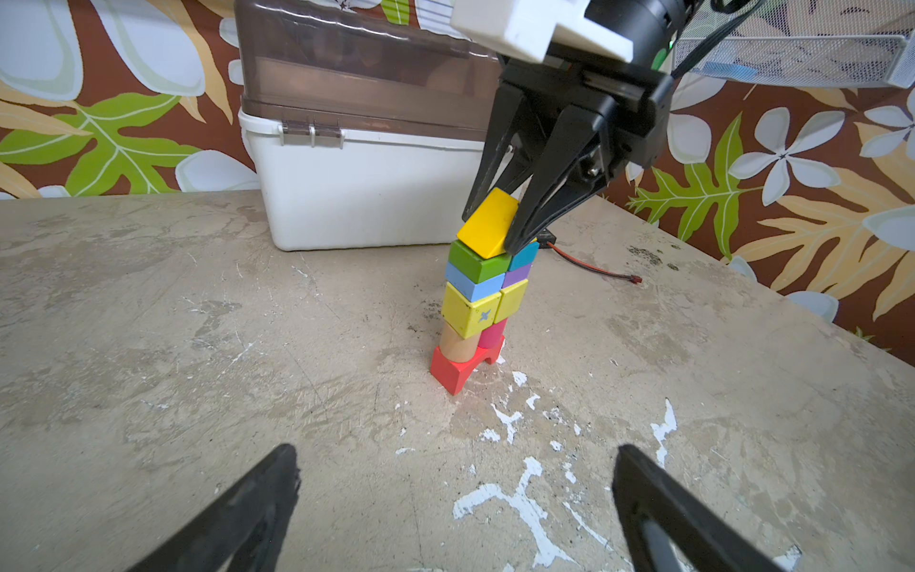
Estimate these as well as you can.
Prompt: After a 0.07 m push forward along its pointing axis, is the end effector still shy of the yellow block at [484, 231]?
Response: Yes

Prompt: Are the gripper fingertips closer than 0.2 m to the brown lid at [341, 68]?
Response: No

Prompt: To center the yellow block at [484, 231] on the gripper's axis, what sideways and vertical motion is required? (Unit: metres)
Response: Move the gripper 0.021 m to the right and 0.024 m up.

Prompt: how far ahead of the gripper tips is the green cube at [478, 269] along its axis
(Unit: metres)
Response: Approx. 0.121 m.

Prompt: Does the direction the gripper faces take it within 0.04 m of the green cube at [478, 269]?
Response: Yes

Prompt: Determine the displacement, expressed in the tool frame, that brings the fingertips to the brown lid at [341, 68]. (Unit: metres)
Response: The fingertips will meet the brown lid at [341, 68] after a gripper-frame move of 0.099 m to the left, 0.119 m up and 0.280 m forward.

